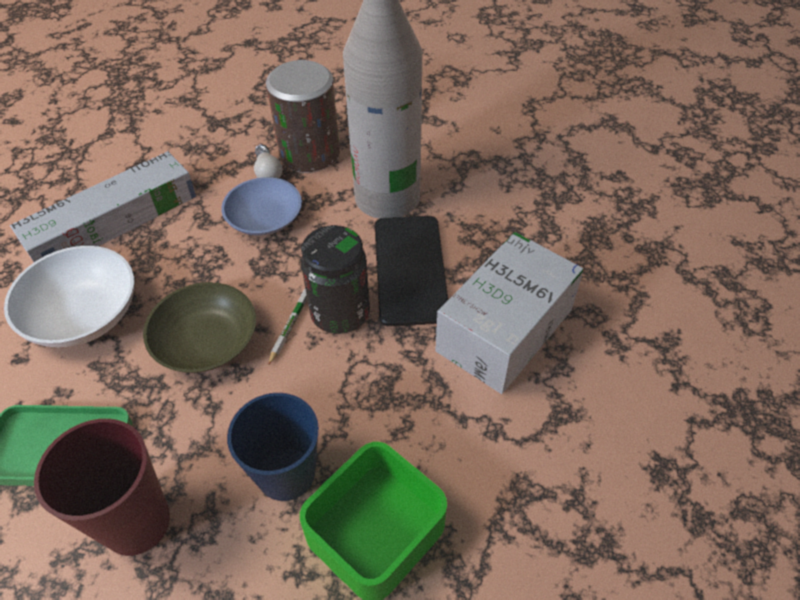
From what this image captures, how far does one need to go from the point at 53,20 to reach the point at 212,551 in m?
0.878

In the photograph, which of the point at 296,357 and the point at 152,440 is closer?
the point at 152,440

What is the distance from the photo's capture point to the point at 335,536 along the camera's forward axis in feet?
1.864

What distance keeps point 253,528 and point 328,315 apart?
7.93 inches

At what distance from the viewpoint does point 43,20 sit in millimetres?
1061

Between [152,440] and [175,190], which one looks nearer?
[152,440]

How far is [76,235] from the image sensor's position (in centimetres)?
74.4

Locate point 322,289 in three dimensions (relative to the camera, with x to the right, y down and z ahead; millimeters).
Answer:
(-70, -9, 637)

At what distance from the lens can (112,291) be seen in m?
0.725

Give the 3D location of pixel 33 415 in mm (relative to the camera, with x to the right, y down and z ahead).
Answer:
(-333, 105, 639)

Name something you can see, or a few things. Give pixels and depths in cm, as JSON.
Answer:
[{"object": "bowl", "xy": [199, 327], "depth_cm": 69.8}, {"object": "tray", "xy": [374, 520], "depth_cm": 57.6}]

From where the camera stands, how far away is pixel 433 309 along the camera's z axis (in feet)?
2.308

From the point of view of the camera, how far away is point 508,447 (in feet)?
2.029

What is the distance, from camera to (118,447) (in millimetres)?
542

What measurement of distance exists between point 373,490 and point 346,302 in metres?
0.171

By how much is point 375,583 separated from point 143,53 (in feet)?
2.699

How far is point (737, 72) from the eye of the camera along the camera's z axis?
37.84 inches

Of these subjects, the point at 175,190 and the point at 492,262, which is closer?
the point at 492,262
